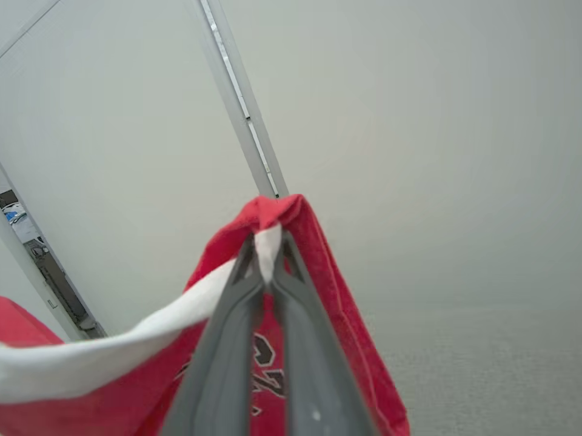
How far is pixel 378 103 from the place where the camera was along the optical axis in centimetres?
67.0

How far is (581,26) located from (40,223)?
166.0 cm

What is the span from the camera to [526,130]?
626 mm

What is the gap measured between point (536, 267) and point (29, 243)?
5.166ft

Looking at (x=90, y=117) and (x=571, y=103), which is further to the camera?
(x=90, y=117)

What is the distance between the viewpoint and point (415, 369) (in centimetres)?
40.1

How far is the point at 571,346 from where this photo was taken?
37.8 cm

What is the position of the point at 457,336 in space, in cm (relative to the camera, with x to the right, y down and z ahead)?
(23.1, 16.6, 44.0)

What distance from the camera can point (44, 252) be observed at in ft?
3.54

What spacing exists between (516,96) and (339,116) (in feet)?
1.10

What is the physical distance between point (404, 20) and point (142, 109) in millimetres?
683

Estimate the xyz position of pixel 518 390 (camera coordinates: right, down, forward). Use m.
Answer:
(0.246, 0.187, 0.341)

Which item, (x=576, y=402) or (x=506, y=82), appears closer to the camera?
(x=576, y=402)

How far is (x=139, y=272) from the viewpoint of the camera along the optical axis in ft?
3.50

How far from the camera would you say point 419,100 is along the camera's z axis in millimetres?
650

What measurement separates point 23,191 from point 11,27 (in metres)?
0.59

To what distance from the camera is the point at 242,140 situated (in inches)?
30.55

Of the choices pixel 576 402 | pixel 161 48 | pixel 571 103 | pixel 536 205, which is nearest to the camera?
pixel 576 402

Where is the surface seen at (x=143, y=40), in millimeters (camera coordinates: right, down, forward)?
(-384, -469, 744)

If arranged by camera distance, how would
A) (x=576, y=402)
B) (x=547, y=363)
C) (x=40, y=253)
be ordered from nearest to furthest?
(x=576, y=402), (x=547, y=363), (x=40, y=253)

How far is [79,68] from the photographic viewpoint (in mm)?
822

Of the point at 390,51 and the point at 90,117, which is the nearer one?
the point at 390,51

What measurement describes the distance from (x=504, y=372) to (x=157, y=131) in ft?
2.93
